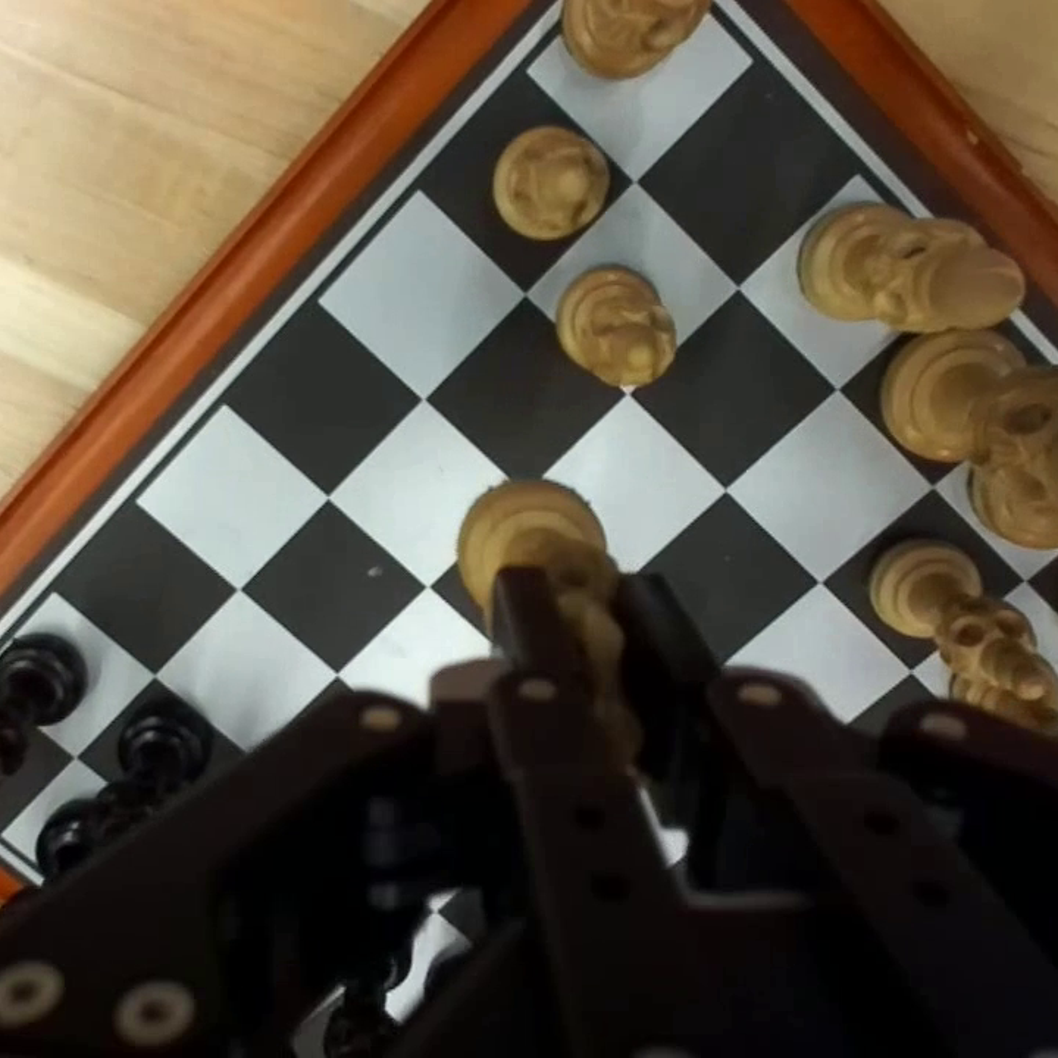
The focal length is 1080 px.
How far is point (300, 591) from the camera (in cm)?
31.9
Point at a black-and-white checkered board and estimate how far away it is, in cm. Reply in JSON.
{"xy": [247, 585], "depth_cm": 31.9}
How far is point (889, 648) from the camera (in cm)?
31.1
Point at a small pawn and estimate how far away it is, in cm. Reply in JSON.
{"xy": [913, 274], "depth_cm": 22.7}
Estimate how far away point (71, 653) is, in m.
0.329
